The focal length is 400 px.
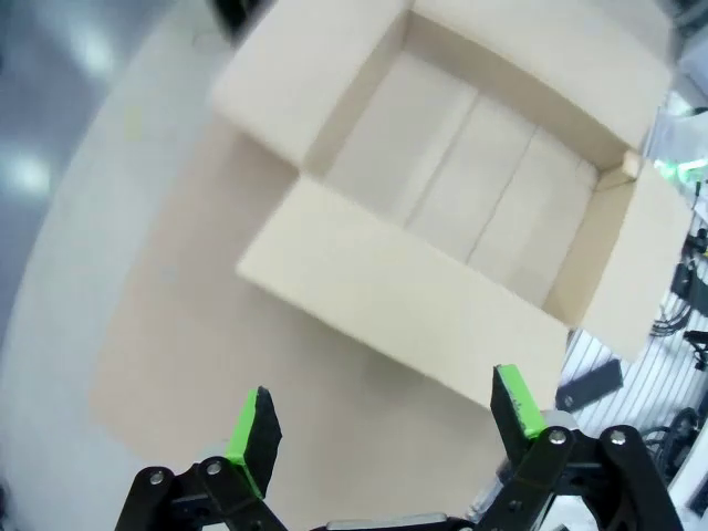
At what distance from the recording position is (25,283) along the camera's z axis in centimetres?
141.3

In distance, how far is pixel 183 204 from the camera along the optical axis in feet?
1.708

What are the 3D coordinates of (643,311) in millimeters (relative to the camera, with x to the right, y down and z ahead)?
(363, 51, 406)

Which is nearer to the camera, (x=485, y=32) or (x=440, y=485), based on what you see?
(x=485, y=32)

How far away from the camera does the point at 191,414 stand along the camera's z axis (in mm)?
514

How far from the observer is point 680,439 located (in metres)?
0.592

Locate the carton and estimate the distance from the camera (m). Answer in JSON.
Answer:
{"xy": [476, 166], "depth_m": 0.511}

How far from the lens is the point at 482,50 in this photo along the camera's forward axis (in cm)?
42.6

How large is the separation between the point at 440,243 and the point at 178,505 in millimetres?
462

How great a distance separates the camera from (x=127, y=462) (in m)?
1.374

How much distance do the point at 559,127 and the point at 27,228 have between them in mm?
2034

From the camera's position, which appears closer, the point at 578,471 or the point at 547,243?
the point at 578,471

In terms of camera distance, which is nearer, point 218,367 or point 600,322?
point 600,322

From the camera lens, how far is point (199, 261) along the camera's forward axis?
519 mm

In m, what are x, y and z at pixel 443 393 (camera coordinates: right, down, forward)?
(0.120, 0.163, 0.508)

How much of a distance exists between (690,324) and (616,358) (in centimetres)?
22.6

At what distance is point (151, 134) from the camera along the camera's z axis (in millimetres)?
1416

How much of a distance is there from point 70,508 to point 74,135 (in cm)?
179.2
